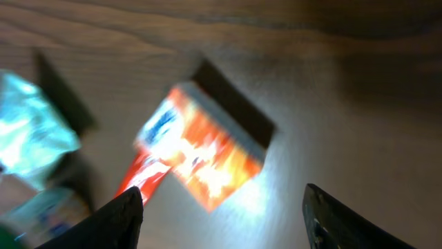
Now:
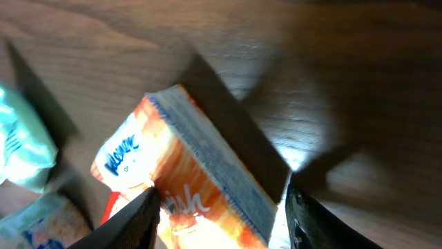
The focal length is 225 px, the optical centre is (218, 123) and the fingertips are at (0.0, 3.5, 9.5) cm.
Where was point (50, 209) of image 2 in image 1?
[57, 198]
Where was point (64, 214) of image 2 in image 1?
[71, 202]
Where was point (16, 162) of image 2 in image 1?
[38, 151]
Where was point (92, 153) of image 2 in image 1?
[109, 141]
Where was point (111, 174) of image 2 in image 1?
[148, 144]
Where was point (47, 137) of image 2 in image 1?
[69, 127]
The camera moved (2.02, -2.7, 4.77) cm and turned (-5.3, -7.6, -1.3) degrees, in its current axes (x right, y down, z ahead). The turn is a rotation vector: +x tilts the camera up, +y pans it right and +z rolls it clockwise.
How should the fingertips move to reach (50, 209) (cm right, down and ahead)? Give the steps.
In image 1: (57, 198)
Lens distortion: small
Corrected for the turn = (57, 198) rotated by (5.3, 7.6, 1.3) degrees = (100, 168)
Shift in x = 100 − 50 = 50 px
Pixels from centre = 100 − 218 = -118 px
Depth = (focal length × move right − pixels from centre × move ahead) ÷ shift = (225 × 2.02 − (-118) × 4.77) ÷ 50 = (454.5 − (-562.86)) ÷ 50 = 1017.36 ÷ 50 = 20.3 cm
Right of the camera ≈ -15.4 cm
Down from the camera ≈ 7.9 cm
From the fingertips = (right, down, depth) − fingertips = (-15.4, 7.9, 20.3) − (0.0, 3.5, 9.5) = (-15.4, 4.4, 10.8) cm
Would the fingertips close on that exact spot? no
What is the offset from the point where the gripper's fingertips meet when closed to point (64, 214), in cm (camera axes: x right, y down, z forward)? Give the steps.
In image 1: (71, 202)
Lens distortion: small
Corrected for the turn = (71, 202) rotated by (5.3, 7.6, 1.3) degrees = (112, 172)
Shift in x = 112 − 64 = 48 px
Pixels from centre = 112 − 218 = -106 px
Depth = (focal length × move right − pixels from centre × move ahead) ÷ shift = (225 × 2.02 − (-106) × 4.77) ÷ 48 = (454.5 − (-505.62)) ÷ 48 = 960.12 ÷ 48 = 20.0 cm
Right of the camera ≈ -13.9 cm
Down from the camera ≈ 8.2 cm
From the fingertips = (right, down, depth) − fingertips = (-13.9, 8.2, 20.0) − (0.0, 3.5, 9.5) = (-13.9, 4.7, 10.5) cm
Would the fingertips close on that exact spot? no
